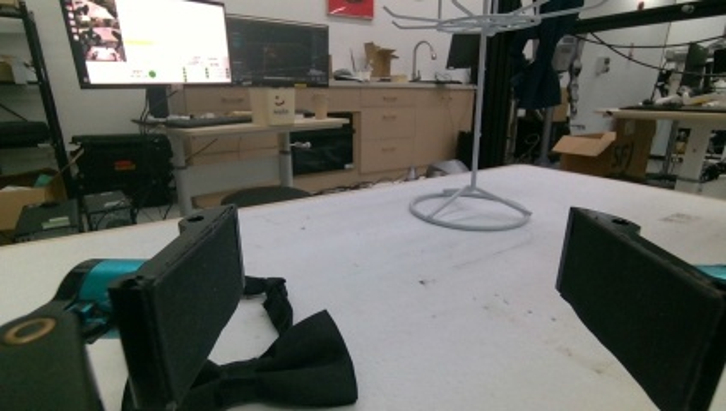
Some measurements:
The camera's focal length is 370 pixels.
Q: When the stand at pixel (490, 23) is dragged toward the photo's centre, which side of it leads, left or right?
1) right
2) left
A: 2)
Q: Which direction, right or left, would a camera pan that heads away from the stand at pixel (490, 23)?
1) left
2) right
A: 1)
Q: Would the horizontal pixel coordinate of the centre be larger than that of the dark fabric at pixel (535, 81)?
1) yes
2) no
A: 2)
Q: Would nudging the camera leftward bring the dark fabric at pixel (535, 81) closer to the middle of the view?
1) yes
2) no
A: 2)
